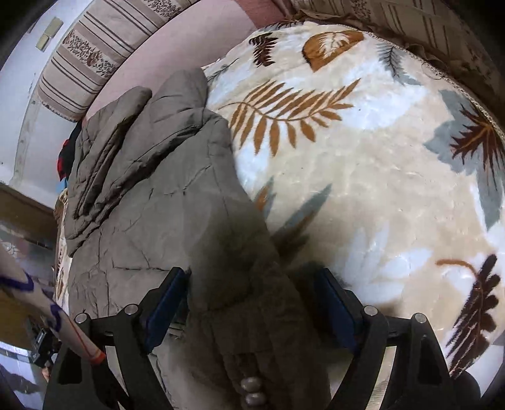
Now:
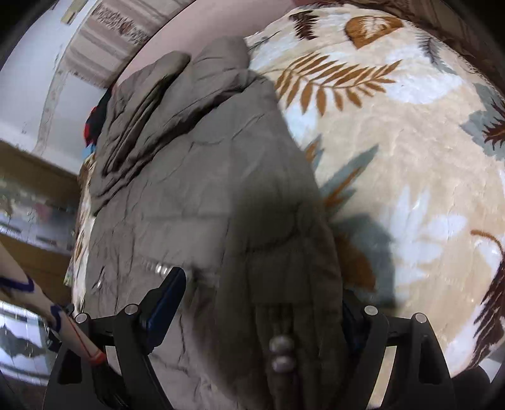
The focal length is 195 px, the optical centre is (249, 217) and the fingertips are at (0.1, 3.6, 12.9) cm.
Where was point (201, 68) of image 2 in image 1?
[158, 108]
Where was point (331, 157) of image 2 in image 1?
[282, 202]
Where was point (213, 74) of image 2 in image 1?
[169, 116]
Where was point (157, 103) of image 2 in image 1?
[118, 147]
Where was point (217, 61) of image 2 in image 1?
[173, 100]
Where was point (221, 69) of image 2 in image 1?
[175, 111]
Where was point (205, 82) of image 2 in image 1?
[161, 125]
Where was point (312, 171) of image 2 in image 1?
[263, 219]
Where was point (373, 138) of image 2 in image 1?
[326, 177]
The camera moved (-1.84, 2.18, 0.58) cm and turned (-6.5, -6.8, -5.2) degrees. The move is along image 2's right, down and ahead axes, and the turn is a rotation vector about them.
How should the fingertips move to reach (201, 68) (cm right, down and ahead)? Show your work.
In image 1: (158, 108)
Lens distortion: too large to triangulate
Estimated depth: about 20.0 cm
Right of the camera: about -6.6 cm
Down from the camera: about -20.3 cm
From the fingertips = (right, down, depth) - fingertips = (-6.6, -20.3, 20.0) - (0.1, 3.6, 12.9) = (-6.7, -23.9, 7.1) cm
Would closing now pinch that exact spot? no
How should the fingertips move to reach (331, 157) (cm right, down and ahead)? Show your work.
In image 1: (282, 202)
Lens distortion: too large to triangulate
Estimated depth: about 13.5 cm
Right of the camera: about 6.3 cm
Down from the camera: about -4.6 cm
From the fingertips = (right, down, depth) - fingertips = (6.3, -4.6, 13.5) - (0.1, 3.6, 12.9) = (6.2, -8.2, 0.6) cm
Would closing now pinch that exact spot? no
